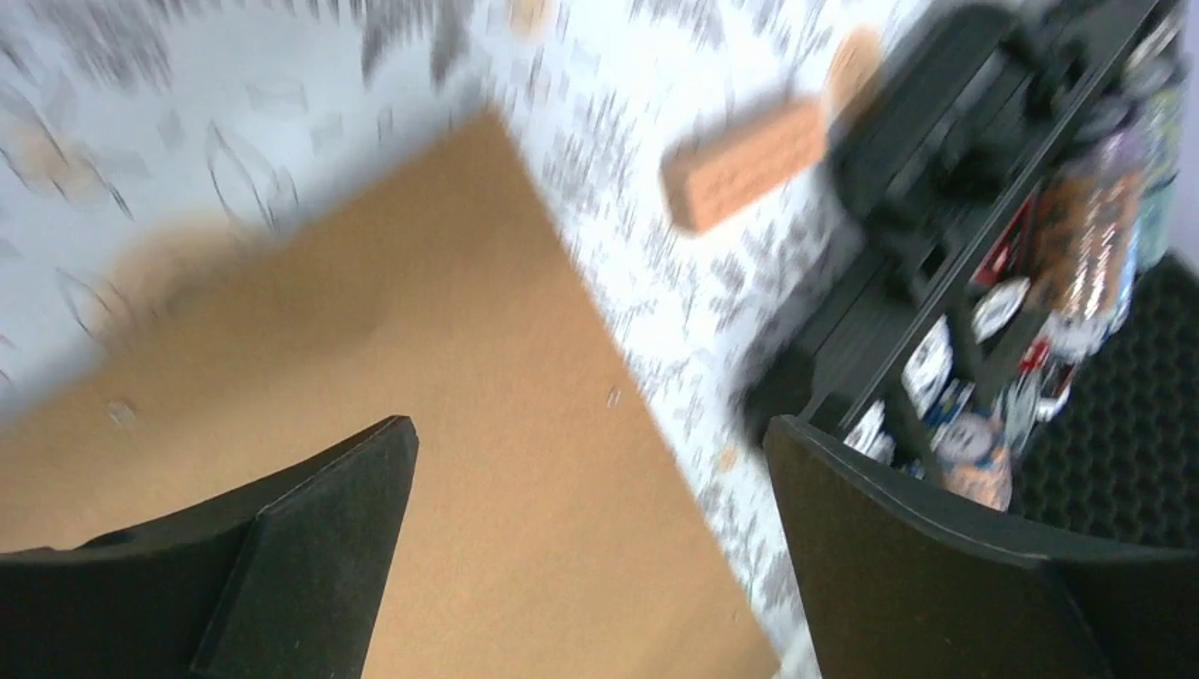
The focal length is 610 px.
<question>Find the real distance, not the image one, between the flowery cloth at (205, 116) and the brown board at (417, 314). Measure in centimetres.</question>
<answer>7.1cm</answer>
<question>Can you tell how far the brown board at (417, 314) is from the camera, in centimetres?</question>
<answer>18.2cm</answer>
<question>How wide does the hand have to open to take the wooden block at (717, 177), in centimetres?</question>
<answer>2.6cm</answer>
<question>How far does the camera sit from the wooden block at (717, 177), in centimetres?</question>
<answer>21.8cm</answer>
